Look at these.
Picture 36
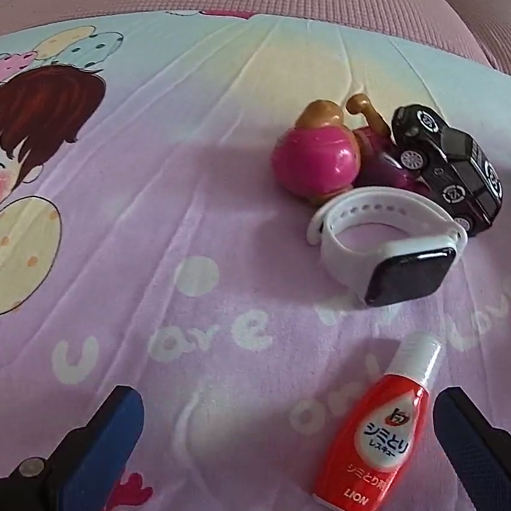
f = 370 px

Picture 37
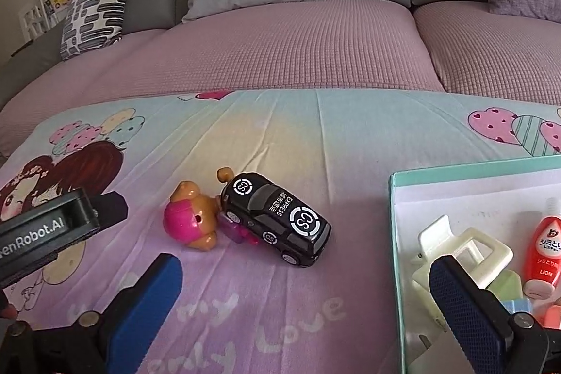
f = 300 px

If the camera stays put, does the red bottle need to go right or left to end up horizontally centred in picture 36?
left
